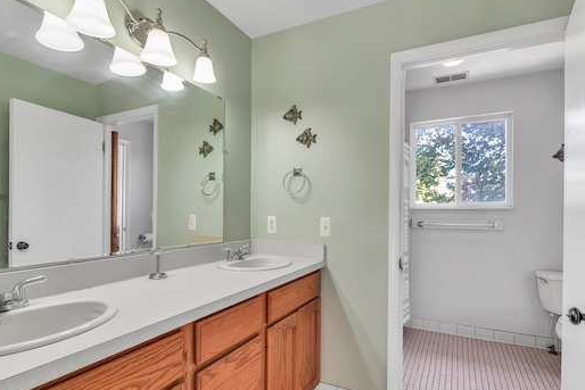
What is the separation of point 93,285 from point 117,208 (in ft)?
1.17

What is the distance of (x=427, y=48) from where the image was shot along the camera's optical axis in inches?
71.7

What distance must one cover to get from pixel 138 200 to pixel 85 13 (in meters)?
0.78

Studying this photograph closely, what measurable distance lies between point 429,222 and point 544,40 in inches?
71.2

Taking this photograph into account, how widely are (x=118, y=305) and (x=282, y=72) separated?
1781 millimetres

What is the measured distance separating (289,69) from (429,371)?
2.39 meters

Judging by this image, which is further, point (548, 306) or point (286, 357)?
point (548, 306)

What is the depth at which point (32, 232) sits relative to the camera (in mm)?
1145

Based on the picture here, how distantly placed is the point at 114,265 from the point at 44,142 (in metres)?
0.56

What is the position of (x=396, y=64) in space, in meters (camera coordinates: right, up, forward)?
(0.60, 0.75, 1.89)

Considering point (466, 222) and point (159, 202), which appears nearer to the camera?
point (159, 202)

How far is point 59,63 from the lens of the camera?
1.26 metres

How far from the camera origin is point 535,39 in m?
1.62

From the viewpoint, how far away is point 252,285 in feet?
4.36

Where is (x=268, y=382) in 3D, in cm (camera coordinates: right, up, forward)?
(-11, -87, 143)

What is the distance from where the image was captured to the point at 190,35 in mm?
1859

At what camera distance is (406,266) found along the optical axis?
10.1 feet

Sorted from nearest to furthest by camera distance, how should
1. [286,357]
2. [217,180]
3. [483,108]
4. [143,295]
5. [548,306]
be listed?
[143,295], [286,357], [217,180], [548,306], [483,108]

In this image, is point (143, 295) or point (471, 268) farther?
point (471, 268)

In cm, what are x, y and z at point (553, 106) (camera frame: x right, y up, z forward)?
(219, 74, 277)

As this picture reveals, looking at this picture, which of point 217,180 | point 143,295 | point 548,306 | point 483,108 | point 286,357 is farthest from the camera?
point 483,108

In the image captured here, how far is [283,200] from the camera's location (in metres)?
2.18

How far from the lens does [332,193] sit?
203 cm
